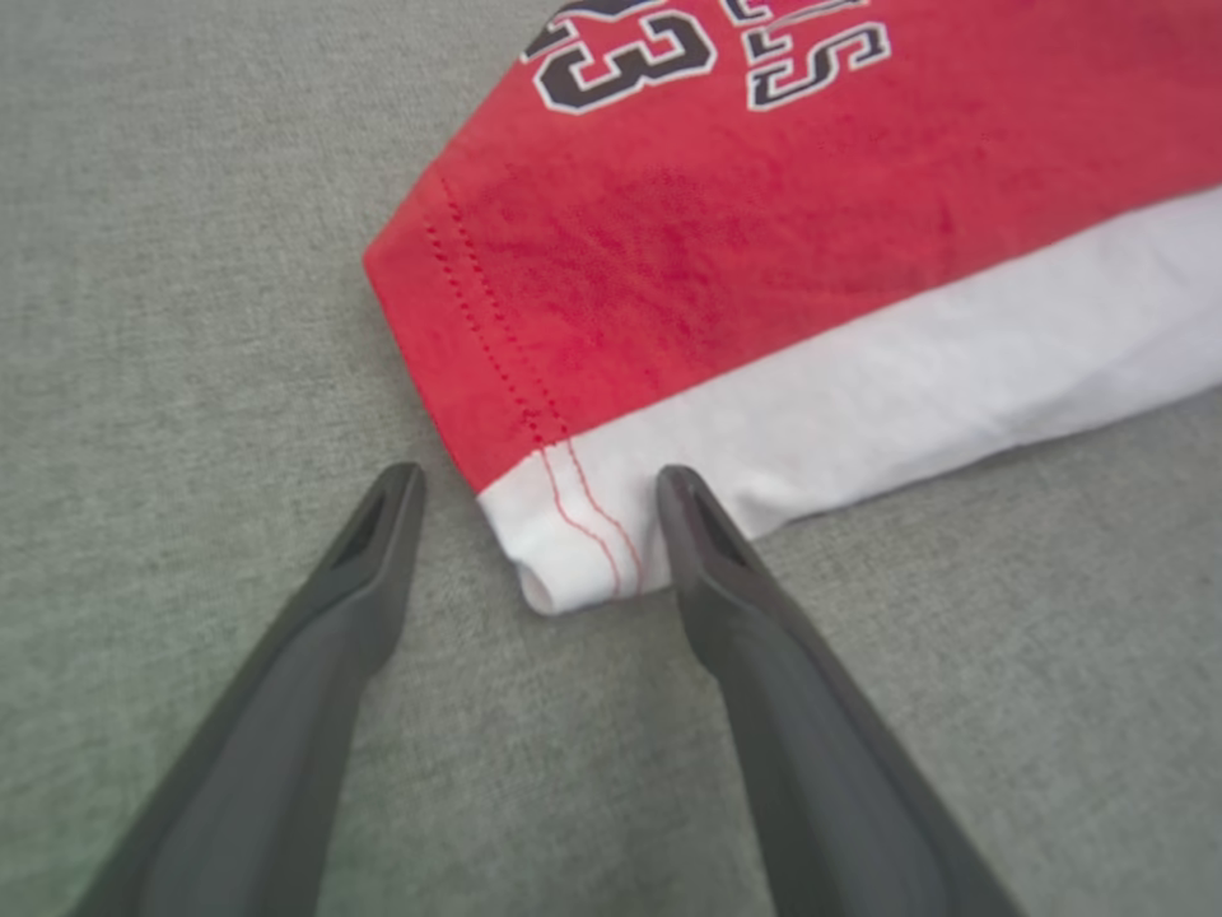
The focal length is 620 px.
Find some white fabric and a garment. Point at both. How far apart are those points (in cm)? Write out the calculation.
White fabric: pixel (1221, 278), depth ≈ 9.9 cm
Garment: pixel (814, 246), depth ≈ 10.4 cm
Gap in the image plane ≈ 6.8 cm
Depth gap = 10.4 − 9.9 = 0.5 cm
Straight-line distance = √(gap in the image plane² + depth gap²) = √(6.8² + 0.5²) = 6.8 cm
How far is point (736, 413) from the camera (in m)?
0.105
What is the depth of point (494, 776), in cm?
8.5
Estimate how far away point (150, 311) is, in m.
0.110
